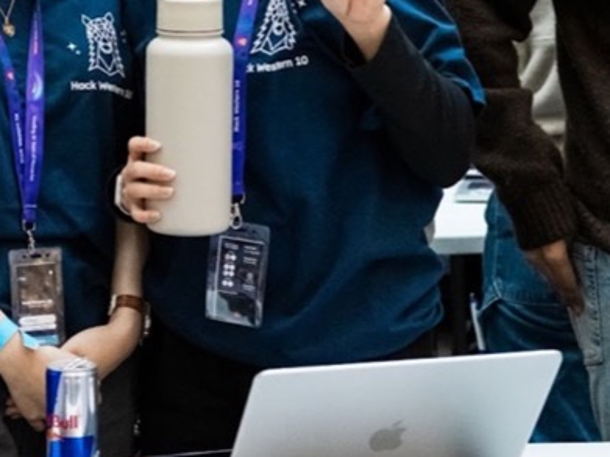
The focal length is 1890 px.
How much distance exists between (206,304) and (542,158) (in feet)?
1.85

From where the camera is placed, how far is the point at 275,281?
2.25 m

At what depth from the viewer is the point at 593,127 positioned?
2.59 metres

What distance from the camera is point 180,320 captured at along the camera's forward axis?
7.52 feet

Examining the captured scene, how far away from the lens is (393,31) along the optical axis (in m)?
2.15

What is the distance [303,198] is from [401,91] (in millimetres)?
176

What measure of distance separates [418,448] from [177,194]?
382 millimetres

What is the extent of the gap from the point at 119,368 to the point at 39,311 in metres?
0.16

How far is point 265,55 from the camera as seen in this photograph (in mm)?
2226

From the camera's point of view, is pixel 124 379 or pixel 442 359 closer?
pixel 442 359

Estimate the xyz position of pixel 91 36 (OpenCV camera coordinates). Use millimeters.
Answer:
(-258, -232, 2278)

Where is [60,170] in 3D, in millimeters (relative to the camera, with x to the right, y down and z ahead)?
(-292, -68, 2247)

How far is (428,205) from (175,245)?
12.1 inches

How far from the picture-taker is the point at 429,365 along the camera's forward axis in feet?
6.52

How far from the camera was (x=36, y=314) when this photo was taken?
2215 mm

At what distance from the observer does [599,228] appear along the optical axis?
8.47 feet

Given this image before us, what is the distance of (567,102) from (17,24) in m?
0.81

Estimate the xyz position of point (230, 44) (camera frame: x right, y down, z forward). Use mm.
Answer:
(-86, -212, 2176)

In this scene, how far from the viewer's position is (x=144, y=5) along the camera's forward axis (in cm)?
234
